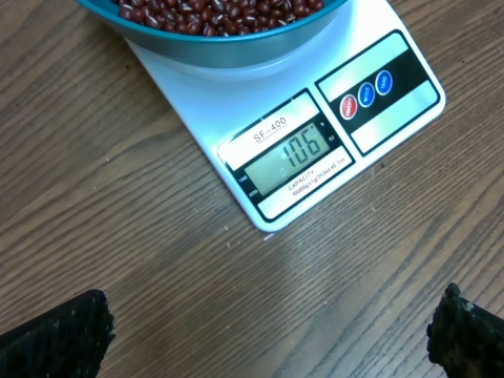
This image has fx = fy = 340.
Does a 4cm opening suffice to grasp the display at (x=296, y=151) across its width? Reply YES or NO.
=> YES
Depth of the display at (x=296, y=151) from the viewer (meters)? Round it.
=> 0.21m
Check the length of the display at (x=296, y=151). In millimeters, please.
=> 51mm
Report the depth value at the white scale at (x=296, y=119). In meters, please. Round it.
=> 0.21m
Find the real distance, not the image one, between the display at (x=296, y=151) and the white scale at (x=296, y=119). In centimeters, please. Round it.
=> 2cm
